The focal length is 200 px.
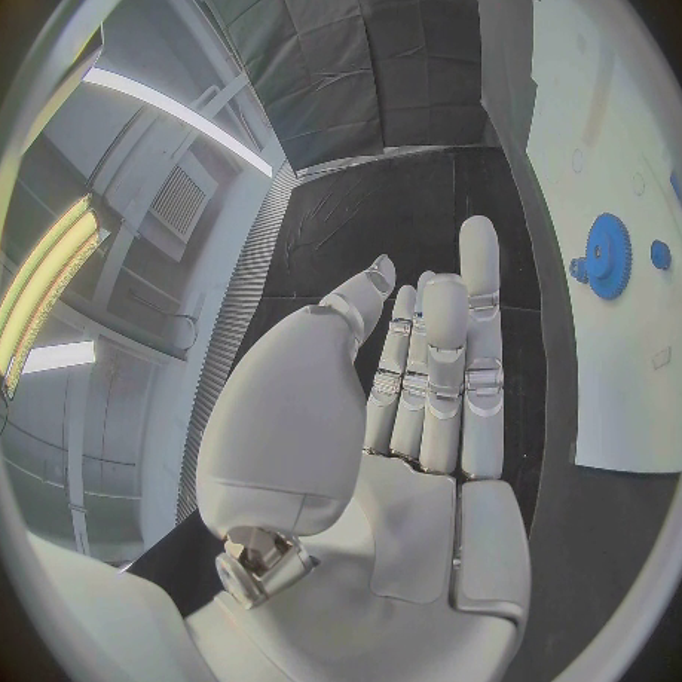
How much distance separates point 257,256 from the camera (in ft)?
4.218

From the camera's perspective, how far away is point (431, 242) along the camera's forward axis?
2.462ft

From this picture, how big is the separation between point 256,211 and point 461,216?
1.557 metres

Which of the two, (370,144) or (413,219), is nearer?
(413,219)

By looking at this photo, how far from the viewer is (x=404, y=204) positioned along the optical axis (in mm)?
862

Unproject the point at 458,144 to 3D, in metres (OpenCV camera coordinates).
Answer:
(0.662, -0.902, 0.820)

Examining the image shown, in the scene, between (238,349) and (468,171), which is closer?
(468,171)

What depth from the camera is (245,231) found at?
1489 millimetres

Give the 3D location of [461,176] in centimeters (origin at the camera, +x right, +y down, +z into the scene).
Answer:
(59.5, -66.2, 76.5)

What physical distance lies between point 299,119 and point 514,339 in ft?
4.726

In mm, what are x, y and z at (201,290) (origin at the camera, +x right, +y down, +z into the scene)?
(-1212, -344, 1490)

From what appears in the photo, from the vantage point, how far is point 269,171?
164.9cm

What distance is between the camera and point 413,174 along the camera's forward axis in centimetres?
89.2

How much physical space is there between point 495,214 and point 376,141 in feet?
2.516

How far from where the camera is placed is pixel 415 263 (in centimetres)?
76.1

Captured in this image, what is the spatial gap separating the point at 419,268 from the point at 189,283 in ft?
6.380

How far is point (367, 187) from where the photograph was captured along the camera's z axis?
1.004 metres

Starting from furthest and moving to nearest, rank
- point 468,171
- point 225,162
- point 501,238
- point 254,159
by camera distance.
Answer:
point 225,162, point 254,159, point 468,171, point 501,238

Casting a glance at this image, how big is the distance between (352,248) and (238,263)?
3.167ft

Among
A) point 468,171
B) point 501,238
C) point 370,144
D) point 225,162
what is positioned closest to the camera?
point 501,238

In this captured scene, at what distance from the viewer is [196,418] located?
1.140m

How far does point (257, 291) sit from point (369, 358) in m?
0.806

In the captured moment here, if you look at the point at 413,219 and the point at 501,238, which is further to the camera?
the point at 413,219
